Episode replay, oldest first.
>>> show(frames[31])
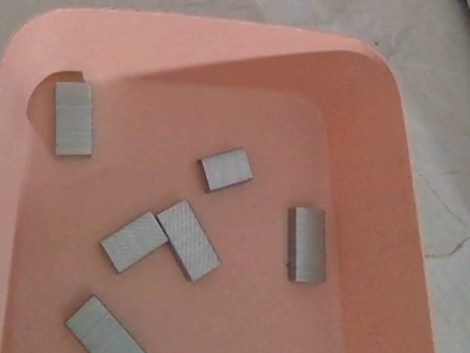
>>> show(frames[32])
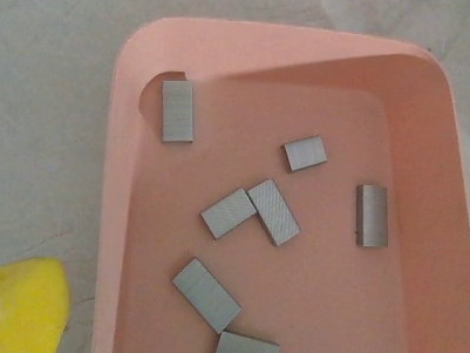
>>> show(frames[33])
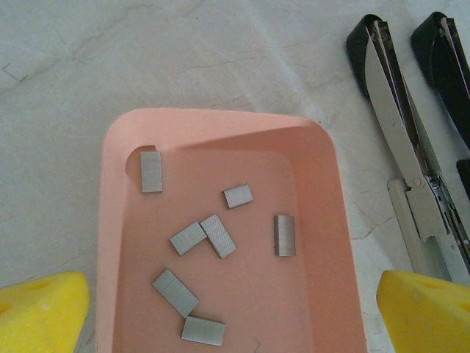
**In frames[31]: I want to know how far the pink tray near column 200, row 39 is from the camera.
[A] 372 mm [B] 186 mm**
B

